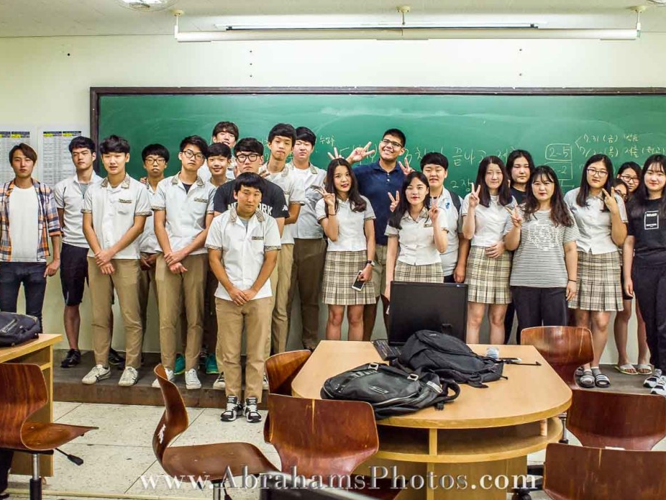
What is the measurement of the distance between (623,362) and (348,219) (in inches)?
93.4

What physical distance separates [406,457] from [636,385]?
3.01 meters

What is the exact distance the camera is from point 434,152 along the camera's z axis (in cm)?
500

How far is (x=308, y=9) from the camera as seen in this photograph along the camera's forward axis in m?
4.75

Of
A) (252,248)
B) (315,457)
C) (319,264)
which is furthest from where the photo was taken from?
(319,264)

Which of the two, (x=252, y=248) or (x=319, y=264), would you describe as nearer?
(x=252, y=248)

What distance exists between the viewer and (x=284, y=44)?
17.5ft

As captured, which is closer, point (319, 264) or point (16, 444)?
point (16, 444)

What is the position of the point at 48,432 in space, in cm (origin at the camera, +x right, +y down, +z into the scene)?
(-121, 77, 279)

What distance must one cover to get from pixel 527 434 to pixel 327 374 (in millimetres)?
792

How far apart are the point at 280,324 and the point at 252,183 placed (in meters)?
1.19

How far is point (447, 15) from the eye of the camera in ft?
16.0

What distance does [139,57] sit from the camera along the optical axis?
5432 millimetres

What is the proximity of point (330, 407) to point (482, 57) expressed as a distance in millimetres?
3918

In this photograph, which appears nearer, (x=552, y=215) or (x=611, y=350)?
(x=552, y=215)

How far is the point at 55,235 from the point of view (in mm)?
4834

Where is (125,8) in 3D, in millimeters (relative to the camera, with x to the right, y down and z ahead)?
(-1533, -1781, 4822)

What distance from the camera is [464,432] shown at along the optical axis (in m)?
2.35

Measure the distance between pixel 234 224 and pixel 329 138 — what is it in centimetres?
161

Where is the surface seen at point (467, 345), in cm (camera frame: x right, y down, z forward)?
(59, 42, 287)

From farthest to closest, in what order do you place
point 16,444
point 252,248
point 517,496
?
point 252,248 → point 517,496 → point 16,444

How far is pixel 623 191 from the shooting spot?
183 inches

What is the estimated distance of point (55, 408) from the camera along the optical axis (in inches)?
174
